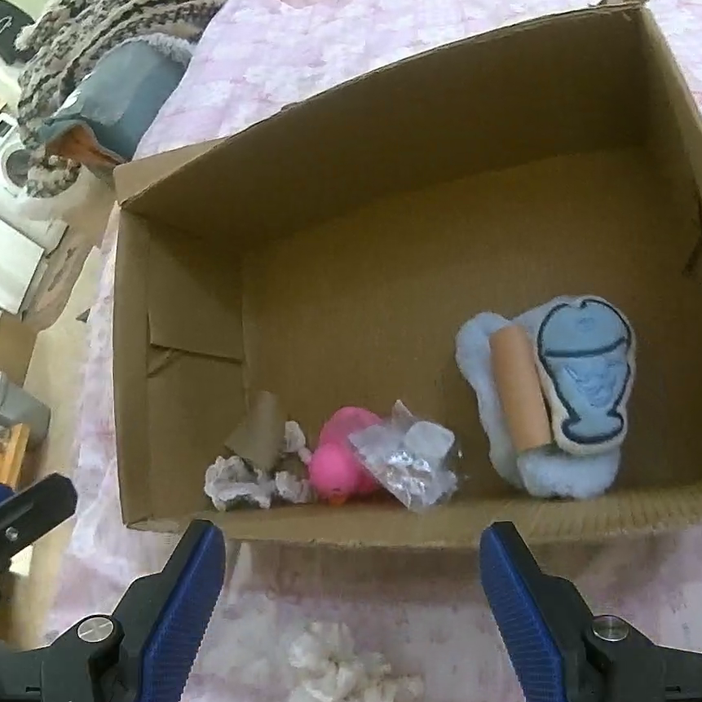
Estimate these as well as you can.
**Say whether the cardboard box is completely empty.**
No, there are several items inside the box.

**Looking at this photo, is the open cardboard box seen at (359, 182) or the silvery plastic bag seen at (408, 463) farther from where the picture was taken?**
The open cardboard box.

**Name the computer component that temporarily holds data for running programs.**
RAM (random-access memory)

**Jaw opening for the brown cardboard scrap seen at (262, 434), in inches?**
I'd estimate 1.2 inches.

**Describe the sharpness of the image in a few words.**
Slightly soft and grainy

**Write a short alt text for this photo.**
Robot gripper facing an open cardboard box of assorted items

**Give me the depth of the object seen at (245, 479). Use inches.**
About 11.4 inches.

